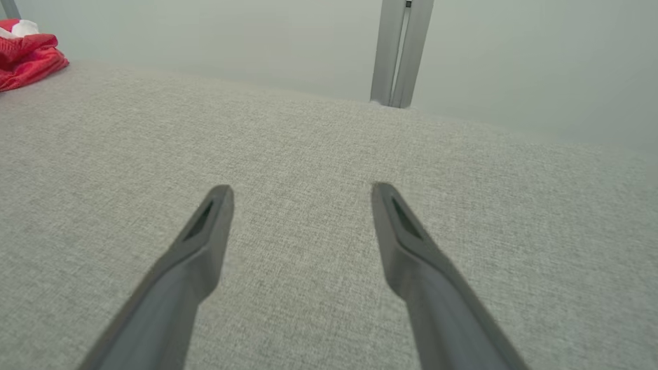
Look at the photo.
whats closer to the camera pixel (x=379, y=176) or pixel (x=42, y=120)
pixel (x=379, y=176)
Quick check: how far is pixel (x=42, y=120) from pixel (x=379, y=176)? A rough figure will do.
around 286 millimeters
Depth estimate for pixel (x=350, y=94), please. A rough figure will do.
around 648 millimeters
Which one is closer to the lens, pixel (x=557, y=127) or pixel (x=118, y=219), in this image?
pixel (x=118, y=219)
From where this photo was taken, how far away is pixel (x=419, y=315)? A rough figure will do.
around 77 millimeters
